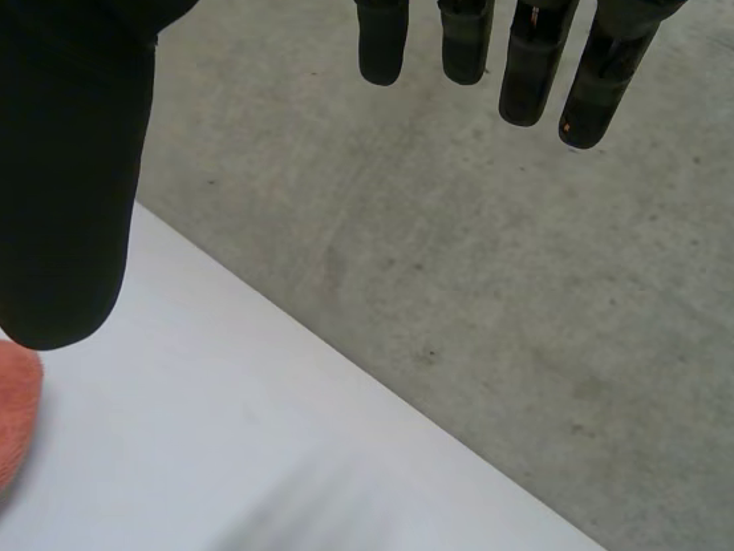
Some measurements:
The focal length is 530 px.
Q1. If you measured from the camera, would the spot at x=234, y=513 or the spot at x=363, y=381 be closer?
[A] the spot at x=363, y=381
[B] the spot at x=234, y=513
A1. B

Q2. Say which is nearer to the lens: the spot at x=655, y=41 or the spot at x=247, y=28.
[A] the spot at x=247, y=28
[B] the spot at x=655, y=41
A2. B

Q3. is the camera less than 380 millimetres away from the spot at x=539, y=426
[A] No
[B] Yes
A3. A

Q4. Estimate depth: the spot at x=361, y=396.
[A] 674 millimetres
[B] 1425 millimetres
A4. A

